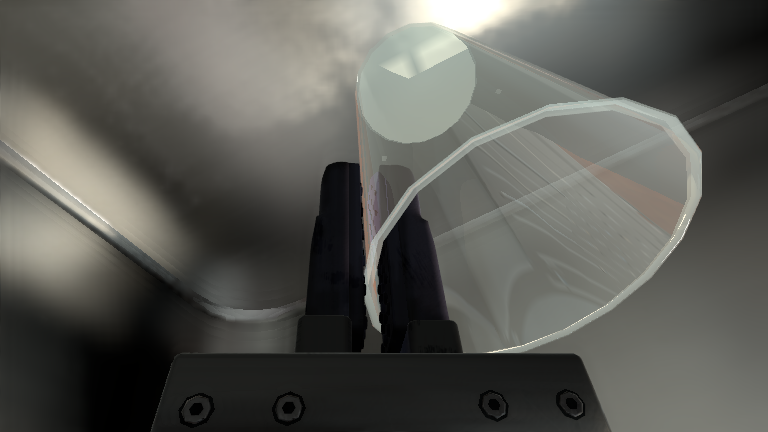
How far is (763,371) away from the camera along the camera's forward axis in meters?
0.17

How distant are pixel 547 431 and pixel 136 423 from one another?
205mm

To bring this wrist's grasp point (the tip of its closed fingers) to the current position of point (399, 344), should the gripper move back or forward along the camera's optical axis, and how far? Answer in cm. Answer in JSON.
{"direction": "back", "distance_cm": 4.0}

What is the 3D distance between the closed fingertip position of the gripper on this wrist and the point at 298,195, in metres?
0.12

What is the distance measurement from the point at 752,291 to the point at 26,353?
314 millimetres

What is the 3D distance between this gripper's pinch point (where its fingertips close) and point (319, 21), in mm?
94

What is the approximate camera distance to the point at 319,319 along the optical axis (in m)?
0.08

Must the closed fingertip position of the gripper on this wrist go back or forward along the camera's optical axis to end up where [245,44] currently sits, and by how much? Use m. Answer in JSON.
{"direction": "forward", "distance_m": 0.052}

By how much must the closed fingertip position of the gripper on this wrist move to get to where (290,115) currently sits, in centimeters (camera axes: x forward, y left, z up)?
(7.6, 4.1, 4.0)

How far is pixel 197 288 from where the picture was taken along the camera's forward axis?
0.873 feet

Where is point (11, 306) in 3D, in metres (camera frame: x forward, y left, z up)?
(0.167, 0.148, -0.036)

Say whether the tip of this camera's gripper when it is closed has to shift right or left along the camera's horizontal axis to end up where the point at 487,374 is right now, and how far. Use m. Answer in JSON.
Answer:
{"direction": "right", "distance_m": 0.022}

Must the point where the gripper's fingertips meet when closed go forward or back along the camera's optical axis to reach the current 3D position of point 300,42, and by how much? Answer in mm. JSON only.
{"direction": "forward", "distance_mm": 56}

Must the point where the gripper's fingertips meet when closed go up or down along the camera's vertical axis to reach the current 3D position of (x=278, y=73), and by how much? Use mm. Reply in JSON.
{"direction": "up", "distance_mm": 55}

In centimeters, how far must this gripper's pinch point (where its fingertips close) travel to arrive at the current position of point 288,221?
12.9

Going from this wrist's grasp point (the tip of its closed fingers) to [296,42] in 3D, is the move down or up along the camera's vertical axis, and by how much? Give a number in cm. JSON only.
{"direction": "up", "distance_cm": 6.7}

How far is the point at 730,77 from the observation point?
24.8cm

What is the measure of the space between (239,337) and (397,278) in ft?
0.73

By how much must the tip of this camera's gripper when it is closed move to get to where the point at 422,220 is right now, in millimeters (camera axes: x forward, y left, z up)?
(-21, -15, -11)

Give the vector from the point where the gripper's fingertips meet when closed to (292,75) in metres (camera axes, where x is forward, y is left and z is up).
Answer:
(0.064, 0.037, 0.055)
